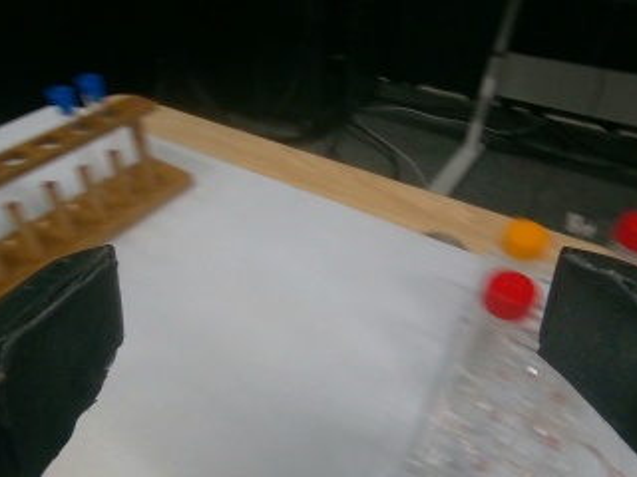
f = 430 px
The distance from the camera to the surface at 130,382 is 27.6 cm.
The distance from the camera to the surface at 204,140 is 56.0 cm.
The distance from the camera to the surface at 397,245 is 39.0 cm.
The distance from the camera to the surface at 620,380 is 7.6 cm.
